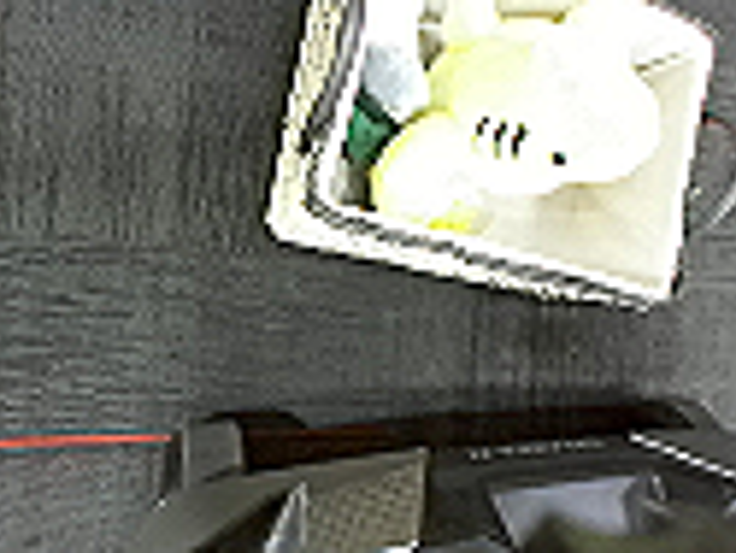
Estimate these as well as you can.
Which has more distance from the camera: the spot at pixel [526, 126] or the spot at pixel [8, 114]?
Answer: The spot at pixel [8, 114].
